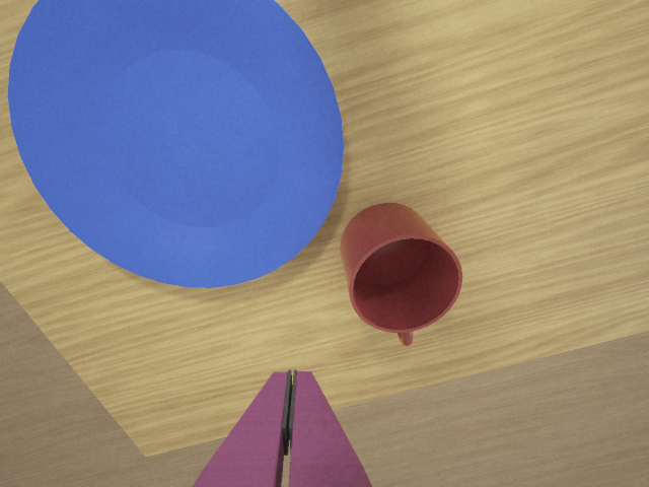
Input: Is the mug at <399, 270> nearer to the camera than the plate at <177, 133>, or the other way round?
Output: plate
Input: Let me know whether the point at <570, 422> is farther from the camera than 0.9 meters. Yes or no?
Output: yes
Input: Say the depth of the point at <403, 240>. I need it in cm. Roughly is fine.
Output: 32
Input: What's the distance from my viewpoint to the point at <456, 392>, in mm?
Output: 1648
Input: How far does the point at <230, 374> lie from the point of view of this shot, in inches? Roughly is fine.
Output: 15
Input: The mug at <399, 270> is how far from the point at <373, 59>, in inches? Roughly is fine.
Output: 7
